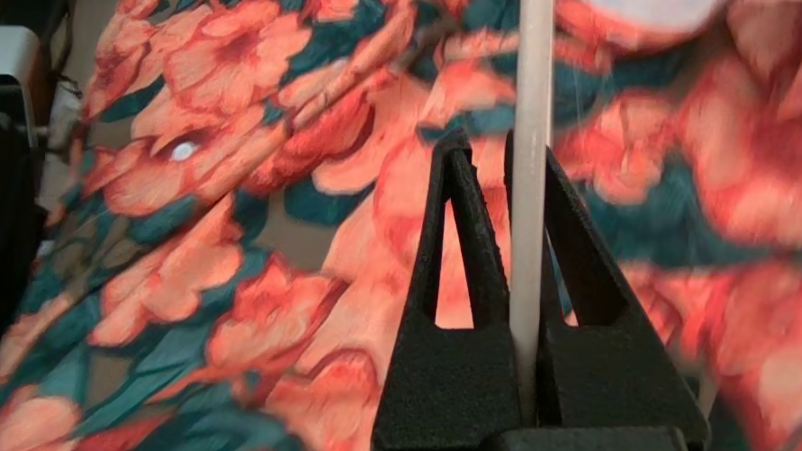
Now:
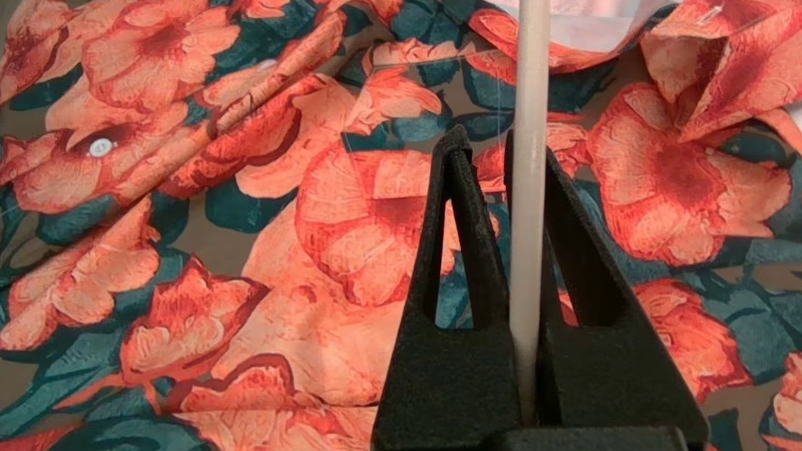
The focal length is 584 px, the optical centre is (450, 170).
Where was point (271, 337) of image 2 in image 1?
[354, 330]
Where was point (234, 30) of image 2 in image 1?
[306, 33]
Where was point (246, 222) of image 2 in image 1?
[324, 218]
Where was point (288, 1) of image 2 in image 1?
[357, 3]
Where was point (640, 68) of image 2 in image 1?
[728, 45]
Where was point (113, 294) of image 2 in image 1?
[198, 292]
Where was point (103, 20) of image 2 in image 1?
[183, 33]
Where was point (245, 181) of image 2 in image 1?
[321, 179]
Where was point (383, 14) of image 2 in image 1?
[453, 8]
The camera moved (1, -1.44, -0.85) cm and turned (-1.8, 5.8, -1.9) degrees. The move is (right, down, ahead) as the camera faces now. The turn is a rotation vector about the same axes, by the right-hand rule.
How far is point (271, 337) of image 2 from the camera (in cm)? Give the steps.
Match in image 1: (354, 330)
Lens distortion: small
With the camera's turn undone = (354, 330) rotated by (1.8, -5.8, 1.9) degrees = (288, 309)
Disparity in y = 309 - 337 = -28 px
Pixels from centre = 309 - 170 = 139 px
Depth = (focal length · move down - pixels from centre · move ahead) / disparity = (584 · (-1.44) - 139 · (-0.85)) / (-28) = (-840.96 - (-118.15)) / (-28) = -722.81 / (-28) = 25.8 cm
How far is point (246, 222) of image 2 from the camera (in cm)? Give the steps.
Match in image 1: (324, 218)
Lens distortion: small
With the camera's turn undone = (324, 218) rotated by (1.8, -5.8, 1.9) degrees = (260, 195)
Disparity in y = 195 - 222 = -27 px
Pixels from centre = 195 - 170 = 25 px
Depth = (focal length · move down - pixels from centre · move ahead) / disparity = (584 · (-1.44) - 25 · (-0.85)) / (-27) = (-840.96 - (-21.25)) / (-27) = -819.71 / (-27) = 30.4 cm
